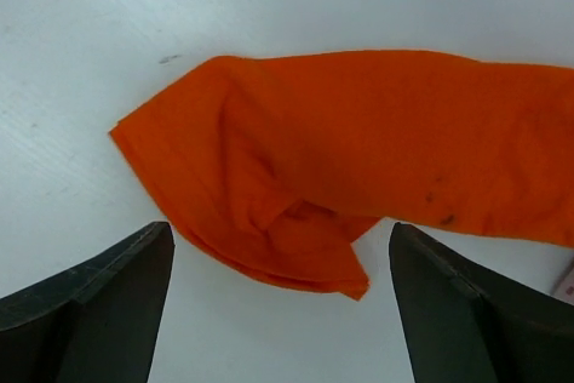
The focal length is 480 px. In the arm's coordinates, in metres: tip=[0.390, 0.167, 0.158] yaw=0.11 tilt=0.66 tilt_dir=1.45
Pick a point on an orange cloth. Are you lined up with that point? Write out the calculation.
Orange cloth: at (274, 160)
Where the gripper would land if lowered straight down: (241, 151)
Error right in the picture ≈ 0.019 m
Error up in the picture ≈ -0.005 m
Picture right, in the arm's axes = (cos(yaw), sin(yaw)) = (cos(0.11), sin(0.11)) = (0.994, 0.110)
Picture up, in the arm's axes = (-sin(yaw), cos(yaw)) = (-0.110, 0.994)
Move = error right · picture right + error up · picture up = 0.019 · (0.994, 0.110) + (-0.005) · (-0.110, 0.994) = (0.019, -0.003) m
New position = tip + move = (0.390, 0.167) + (0.019, -0.003) = (0.409, 0.164) m
Distance to move = √(0.019² + (-0.003)²) = 0.019 m
Lined up (within 0.02 m)? 0.019 < 0.02, so yes
